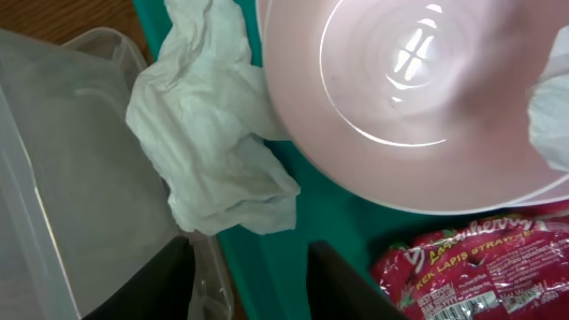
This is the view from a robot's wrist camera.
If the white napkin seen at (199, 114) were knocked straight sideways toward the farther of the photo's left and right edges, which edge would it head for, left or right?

right

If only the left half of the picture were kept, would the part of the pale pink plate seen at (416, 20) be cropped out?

yes

